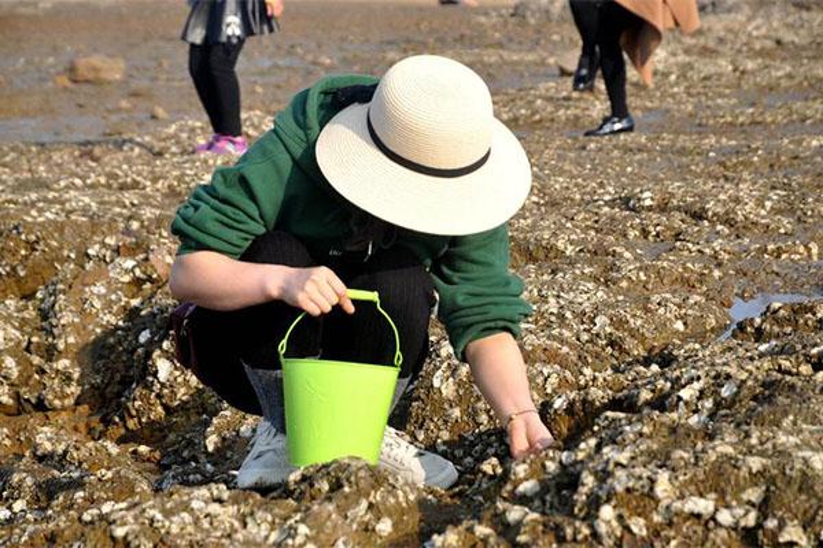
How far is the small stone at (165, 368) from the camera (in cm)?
410.5
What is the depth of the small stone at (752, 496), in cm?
231.6
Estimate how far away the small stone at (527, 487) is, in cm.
255.3
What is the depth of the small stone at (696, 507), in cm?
229.9
